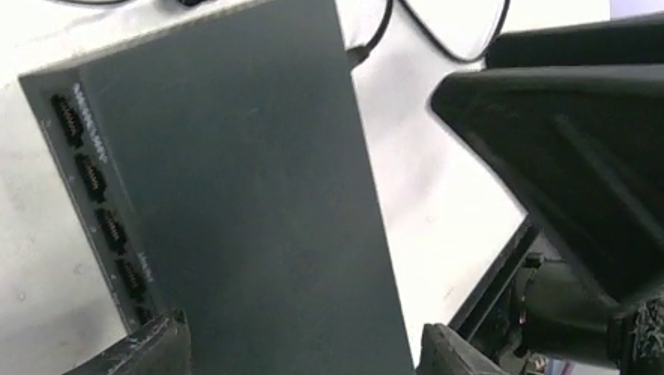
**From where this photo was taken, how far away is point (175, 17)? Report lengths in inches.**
Roughly 7.7 in.

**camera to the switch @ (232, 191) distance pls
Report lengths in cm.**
It's roughly 17.8 cm from the lens.

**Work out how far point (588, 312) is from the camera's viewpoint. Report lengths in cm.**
36.6 cm, roughly.

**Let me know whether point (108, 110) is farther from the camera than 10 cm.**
yes

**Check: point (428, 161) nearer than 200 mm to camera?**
no

